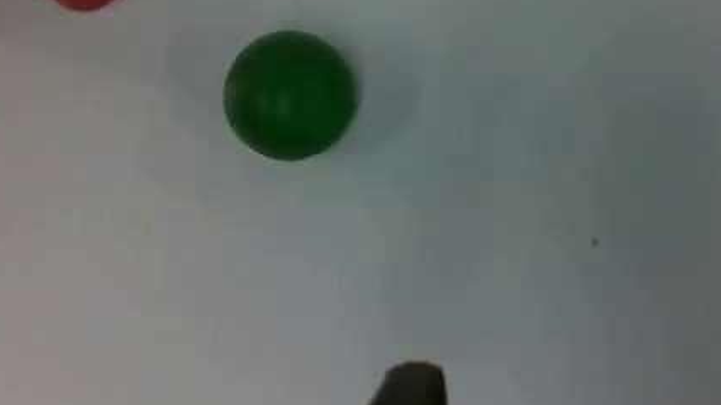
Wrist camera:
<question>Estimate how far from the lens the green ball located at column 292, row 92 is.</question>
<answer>33.9 cm</answer>
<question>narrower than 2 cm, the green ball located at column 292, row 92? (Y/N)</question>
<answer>N</answer>
